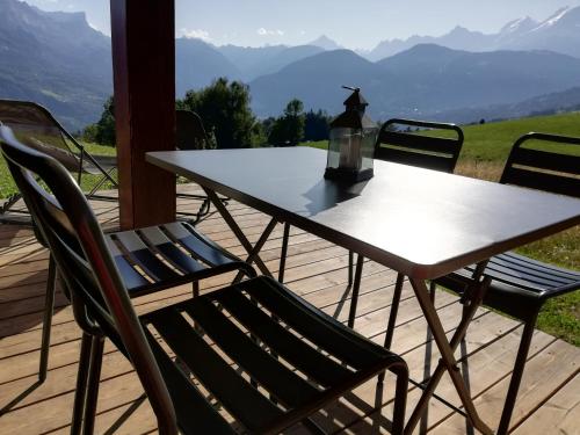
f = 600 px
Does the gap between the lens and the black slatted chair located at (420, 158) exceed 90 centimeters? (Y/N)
Y

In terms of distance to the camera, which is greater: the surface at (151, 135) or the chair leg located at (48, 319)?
Probably the surface at (151, 135).

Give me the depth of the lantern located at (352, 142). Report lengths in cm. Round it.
163 centimeters, roughly.

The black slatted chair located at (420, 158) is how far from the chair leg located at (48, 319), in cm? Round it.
About 136 centimeters apart.

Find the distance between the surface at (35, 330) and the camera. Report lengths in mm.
2043 millimeters from the camera.

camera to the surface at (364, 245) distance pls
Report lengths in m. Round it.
1.17 meters.

